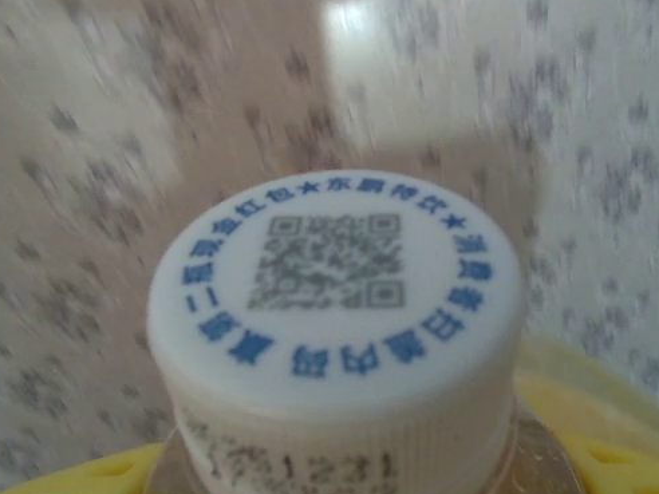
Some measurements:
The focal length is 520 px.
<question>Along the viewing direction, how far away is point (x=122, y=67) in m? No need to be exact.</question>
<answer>0.25</answer>
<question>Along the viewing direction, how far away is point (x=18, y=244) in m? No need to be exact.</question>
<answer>0.30</answer>
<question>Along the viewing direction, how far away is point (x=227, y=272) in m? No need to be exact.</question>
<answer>0.07</answer>
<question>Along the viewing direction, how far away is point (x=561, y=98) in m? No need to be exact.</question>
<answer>0.27</answer>
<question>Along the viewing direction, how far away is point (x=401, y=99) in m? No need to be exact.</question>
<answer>0.26</answer>
